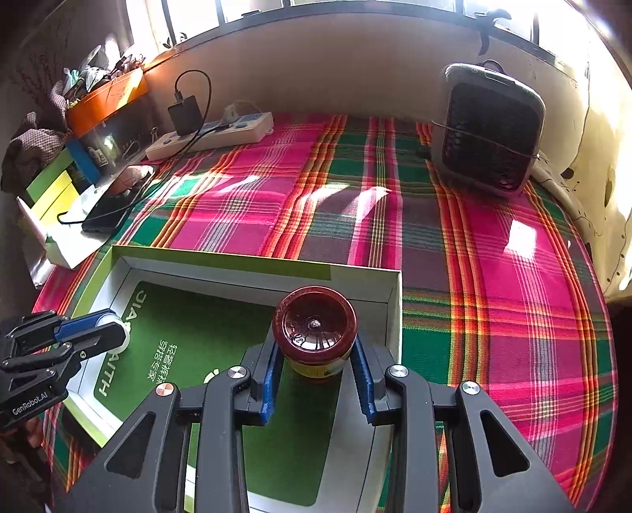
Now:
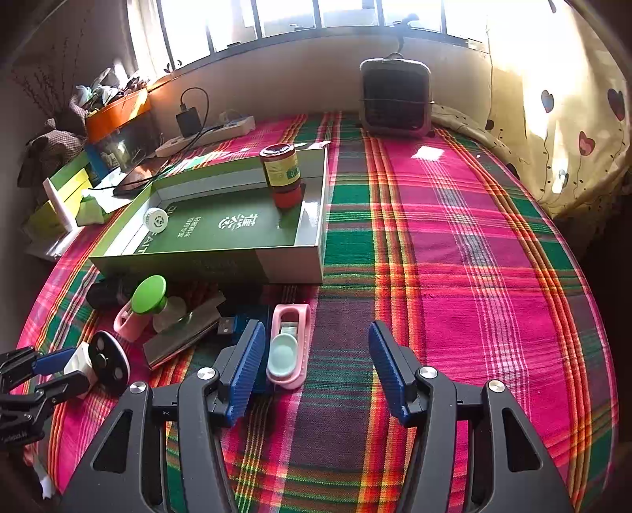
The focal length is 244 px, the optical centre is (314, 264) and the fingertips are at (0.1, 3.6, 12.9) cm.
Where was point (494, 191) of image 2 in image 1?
[584, 332]
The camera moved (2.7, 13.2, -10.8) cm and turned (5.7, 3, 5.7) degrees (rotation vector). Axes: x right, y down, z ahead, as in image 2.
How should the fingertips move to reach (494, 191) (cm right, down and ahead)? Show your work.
Match in image 1: (584, 332)
Lens distortion: too large to triangulate
Depth by eye ≈ 21.8 cm
Right of the camera ≈ 21.1 cm
Down from the camera ≈ -8.6 cm
Offset = (right, down, depth) - fingertips = (21.1, -8.6, 21.8) - (0.1, 3.6, 12.9) = (21.0, -12.2, 8.9) cm
If I closed now, would that point be between the fingertips? no
